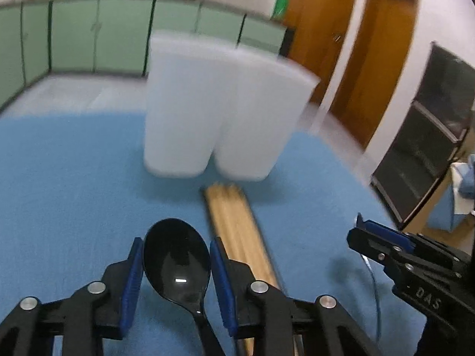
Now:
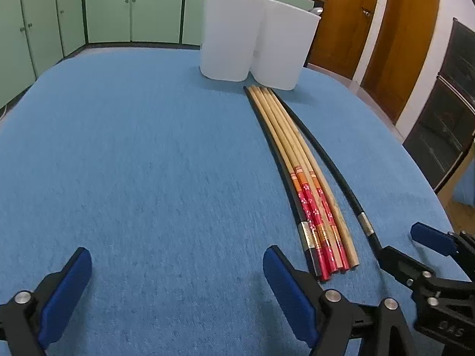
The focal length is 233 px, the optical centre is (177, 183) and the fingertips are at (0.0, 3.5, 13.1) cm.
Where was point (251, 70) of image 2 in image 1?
[215, 151]
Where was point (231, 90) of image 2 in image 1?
[181, 198]
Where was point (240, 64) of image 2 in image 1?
[199, 150]
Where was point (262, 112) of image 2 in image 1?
[221, 237]
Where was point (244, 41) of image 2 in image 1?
[206, 121]
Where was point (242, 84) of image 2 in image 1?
[198, 182]
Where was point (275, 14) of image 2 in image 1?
[253, 81]
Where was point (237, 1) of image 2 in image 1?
[200, 64]
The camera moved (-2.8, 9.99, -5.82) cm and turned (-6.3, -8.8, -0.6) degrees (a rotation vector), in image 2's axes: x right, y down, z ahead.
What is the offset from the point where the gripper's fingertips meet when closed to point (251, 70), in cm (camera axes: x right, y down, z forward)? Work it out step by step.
Match in image 1: (215, 151)
Lens distortion: too large to triangulate
Estimated depth ≈ 28.6 cm
Right of the camera ≈ 10.5 cm
Down from the camera ≈ -15.9 cm
From the fingertips = (right, down, depth) − fingertips = (10.5, -15.9, 28.6) − (0.0, 3.5, 13.1) = (10.5, -19.4, 15.5) cm
If I closed now, would that point be between the fingertips? no
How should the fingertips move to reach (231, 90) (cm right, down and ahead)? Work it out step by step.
Match in image 1: (181, 198)
Lens distortion: too large to triangulate
Estimated depth ≈ 26.3 cm
Right of the camera ≈ 6.6 cm
Down from the camera ≈ -11.4 cm
From the fingertips = (right, down, depth) − fingertips = (6.6, -11.4, 26.3) − (0.0, 3.5, 13.1) = (6.6, -14.9, 13.2) cm
If I closed now, would that point be between the fingertips? no
